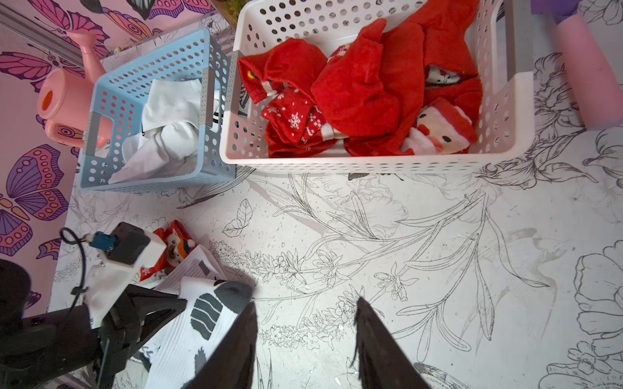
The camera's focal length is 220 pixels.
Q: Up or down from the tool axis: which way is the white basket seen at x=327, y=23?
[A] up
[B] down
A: A
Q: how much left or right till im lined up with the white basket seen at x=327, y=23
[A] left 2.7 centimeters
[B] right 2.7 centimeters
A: B
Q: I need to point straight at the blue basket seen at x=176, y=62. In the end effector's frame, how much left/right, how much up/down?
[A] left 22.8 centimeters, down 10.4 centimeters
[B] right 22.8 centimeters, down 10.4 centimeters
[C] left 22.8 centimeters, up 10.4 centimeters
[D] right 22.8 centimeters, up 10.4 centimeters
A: C
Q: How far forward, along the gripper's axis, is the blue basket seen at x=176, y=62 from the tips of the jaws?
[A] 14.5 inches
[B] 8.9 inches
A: A
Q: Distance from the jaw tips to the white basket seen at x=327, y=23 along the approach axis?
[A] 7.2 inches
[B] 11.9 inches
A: B
